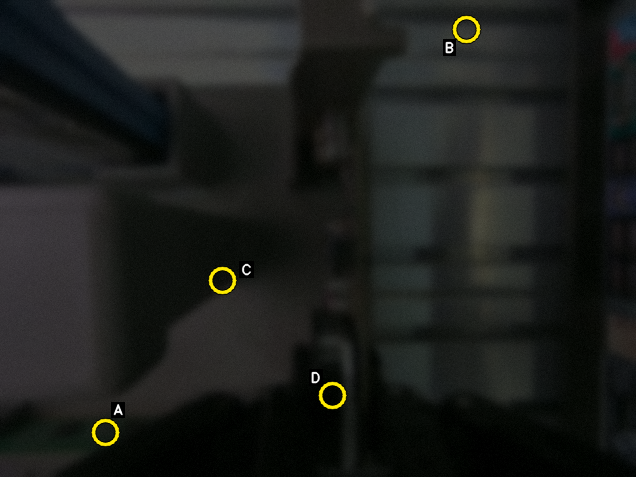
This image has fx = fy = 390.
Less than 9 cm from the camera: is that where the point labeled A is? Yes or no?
no

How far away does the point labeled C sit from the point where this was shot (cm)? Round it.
14 cm

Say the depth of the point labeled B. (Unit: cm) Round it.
19 cm

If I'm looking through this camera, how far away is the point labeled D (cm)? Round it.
11 cm

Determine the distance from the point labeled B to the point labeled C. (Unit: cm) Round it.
17 cm

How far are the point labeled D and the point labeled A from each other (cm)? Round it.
12 cm

